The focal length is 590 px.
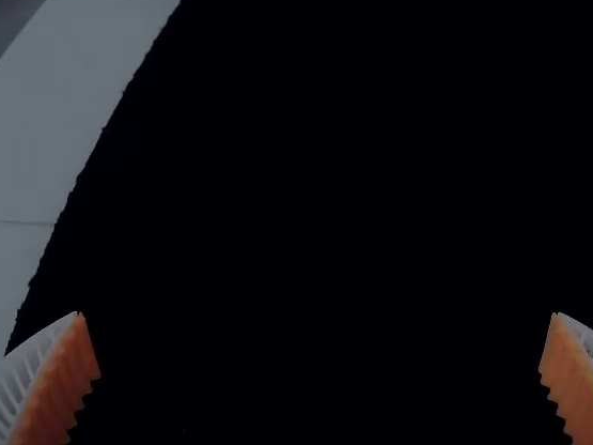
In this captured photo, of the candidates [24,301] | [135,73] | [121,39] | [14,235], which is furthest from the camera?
[121,39]

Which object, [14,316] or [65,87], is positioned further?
[65,87]

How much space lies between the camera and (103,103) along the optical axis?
40.2cm

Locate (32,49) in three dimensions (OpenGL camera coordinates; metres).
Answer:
(-0.255, 0.166, -0.484)

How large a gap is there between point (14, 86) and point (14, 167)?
4.55 inches

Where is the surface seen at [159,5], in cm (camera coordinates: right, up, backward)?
(-12.3, 19.2, -47.6)

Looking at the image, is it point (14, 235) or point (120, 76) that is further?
point (120, 76)

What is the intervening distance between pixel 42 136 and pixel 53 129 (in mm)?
11

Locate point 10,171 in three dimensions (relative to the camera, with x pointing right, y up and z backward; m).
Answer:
(-0.211, 0.038, -0.380)

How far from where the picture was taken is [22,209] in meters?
0.354

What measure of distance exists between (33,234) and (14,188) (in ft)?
0.176

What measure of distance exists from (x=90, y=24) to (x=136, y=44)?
84 millimetres

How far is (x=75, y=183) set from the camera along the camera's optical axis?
1.104 ft

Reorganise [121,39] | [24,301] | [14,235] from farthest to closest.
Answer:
[121,39]
[14,235]
[24,301]

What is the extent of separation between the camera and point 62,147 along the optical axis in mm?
382

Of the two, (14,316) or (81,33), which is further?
(81,33)

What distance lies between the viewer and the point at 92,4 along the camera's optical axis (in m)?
0.510

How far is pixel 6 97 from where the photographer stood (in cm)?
44.3

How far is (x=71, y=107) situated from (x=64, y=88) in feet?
0.106

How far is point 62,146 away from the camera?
383 mm

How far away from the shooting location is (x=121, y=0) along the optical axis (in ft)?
1.640

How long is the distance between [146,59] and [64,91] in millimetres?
81

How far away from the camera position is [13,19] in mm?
2182
